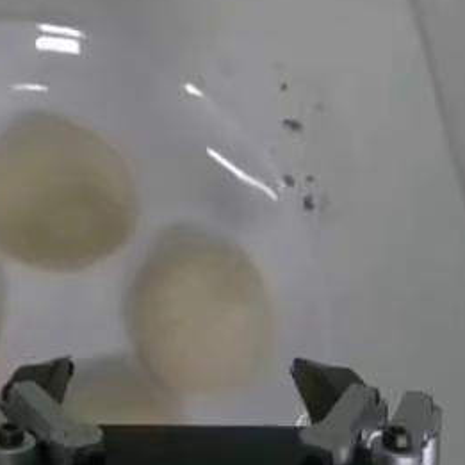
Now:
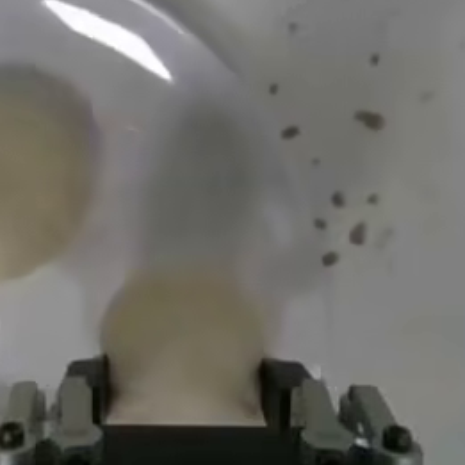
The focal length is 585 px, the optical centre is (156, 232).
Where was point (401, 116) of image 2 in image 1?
[313, 119]
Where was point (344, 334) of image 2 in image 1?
[320, 277]
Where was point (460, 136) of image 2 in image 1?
[352, 128]
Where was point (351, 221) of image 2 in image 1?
[302, 195]
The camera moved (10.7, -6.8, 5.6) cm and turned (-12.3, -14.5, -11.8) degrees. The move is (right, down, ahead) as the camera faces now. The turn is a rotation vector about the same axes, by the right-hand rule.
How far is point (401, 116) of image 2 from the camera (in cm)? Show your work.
Same point in image 1: (313, 119)
Lens distortion: small
With the camera's turn undone = (313, 119) rotated by (12.3, 14.5, 11.8) degrees = (544, 18)
Shift in x = 544 - 401 = 143 px
Pixels from centre = 544 - 156 = 388 px
Depth = (focal length · move right - pixels from centre · move ahead) / shift = (585 · 10.7 - 388 · 5.6) / 143 = (6259.5 - 2172.8) / 143 = 4086.7 / 143 = 28.6 cm
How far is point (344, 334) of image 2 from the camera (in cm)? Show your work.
Same point in image 1: (320, 277)
Lens distortion: small
With the camera's turn undone = (320, 277) rotated by (12.3, 14.5, 11.8) degrees = (494, 202)
Shift in x = 494 - 344 = 150 px
Pixels from centre = 494 - 156 = 338 px
Depth = (focal length · move right - pixels from centre · move ahead) / shift = (585 · 10.7 - 338 · 5.6) / 150 = (6259.5 - 1892.8) / 150 = 4366.7 / 150 = 29.1 cm
